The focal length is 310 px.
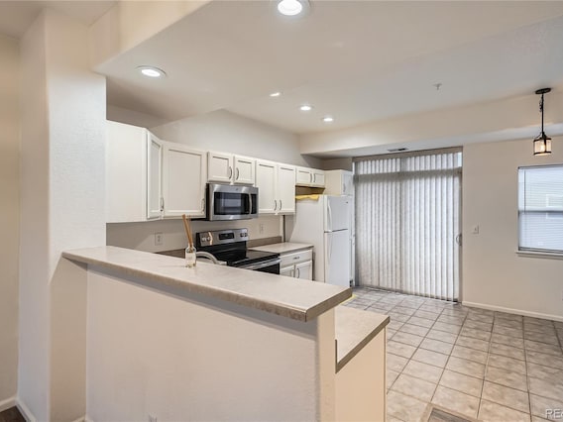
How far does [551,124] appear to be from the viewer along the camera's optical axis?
3.16m

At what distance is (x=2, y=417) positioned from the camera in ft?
6.84

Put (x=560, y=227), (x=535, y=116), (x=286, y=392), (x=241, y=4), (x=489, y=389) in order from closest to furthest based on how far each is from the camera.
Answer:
1. (x=286, y=392)
2. (x=241, y=4)
3. (x=489, y=389)
4. (x=535, y=116)
5. (x=560, y=227)

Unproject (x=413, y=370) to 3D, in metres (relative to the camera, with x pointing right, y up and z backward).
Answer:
(1.18, -1.43, -2.68)

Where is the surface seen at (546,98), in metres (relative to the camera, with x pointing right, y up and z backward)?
(2.81, 1.19, -3.14)

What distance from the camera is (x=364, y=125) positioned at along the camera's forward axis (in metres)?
4.43

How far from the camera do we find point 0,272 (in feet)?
6.96

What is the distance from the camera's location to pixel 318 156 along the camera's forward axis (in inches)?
213

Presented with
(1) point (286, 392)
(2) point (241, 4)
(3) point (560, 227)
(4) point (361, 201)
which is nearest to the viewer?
(1) point (286, 392)

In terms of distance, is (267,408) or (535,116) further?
(535,116)

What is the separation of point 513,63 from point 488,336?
9.21 ft

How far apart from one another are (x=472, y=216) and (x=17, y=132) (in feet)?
16.8

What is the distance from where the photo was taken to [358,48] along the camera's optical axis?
1.64 metres

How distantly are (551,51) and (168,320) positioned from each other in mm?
3215

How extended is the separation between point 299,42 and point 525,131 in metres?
3.35

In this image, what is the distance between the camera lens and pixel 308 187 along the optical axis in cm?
520

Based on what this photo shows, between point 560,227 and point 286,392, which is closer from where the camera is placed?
point 286,392

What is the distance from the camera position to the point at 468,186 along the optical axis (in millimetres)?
4364

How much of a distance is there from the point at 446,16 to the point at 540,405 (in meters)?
2.72

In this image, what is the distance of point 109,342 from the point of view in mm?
1814

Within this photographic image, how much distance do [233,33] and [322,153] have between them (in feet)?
11.7

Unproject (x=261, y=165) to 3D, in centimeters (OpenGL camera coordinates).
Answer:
(-26, 58, -394)

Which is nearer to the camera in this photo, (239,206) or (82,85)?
(82,85)
